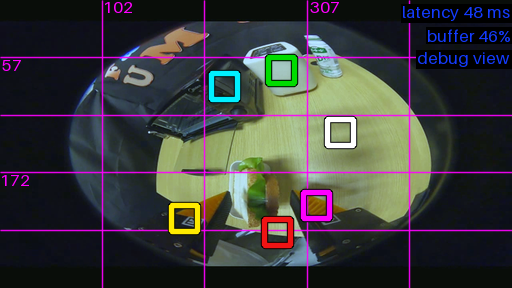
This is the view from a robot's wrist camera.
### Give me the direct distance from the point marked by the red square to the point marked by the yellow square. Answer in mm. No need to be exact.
Around 222 millimeters.

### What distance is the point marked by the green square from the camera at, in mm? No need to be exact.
I'd say 220 millimeters.

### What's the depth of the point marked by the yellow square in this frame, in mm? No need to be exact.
I'd say 73 millimeters.

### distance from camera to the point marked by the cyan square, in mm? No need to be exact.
About 217 millimeters.

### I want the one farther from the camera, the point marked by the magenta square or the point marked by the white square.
The point marked by the white square is deeper.

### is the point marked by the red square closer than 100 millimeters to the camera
No.

